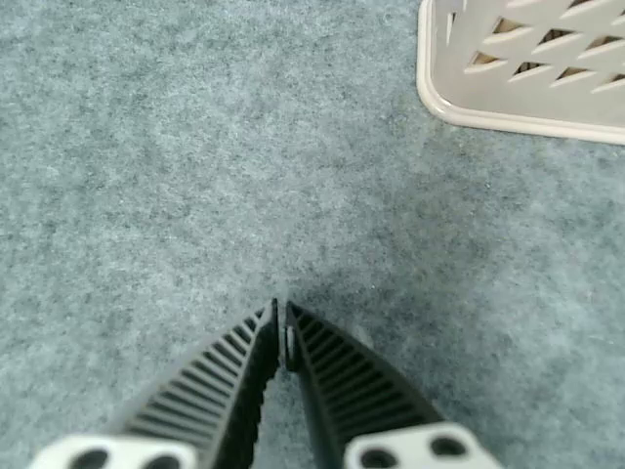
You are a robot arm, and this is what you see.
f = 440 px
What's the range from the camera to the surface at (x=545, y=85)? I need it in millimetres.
161
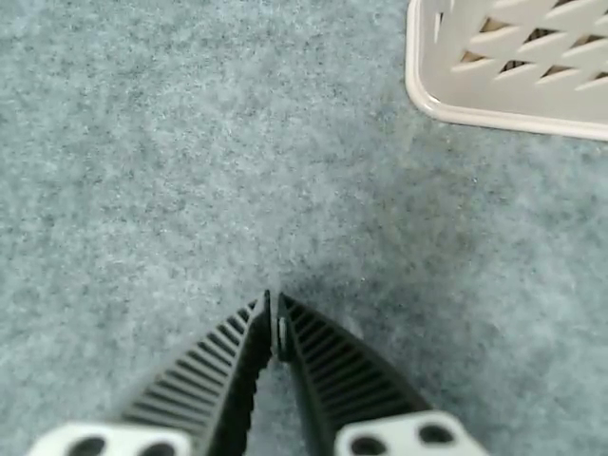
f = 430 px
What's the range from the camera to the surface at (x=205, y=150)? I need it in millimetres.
162
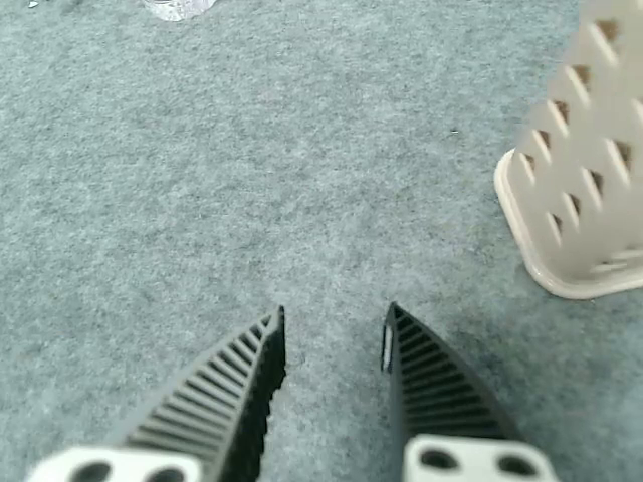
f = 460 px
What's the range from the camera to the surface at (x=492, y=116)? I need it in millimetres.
212
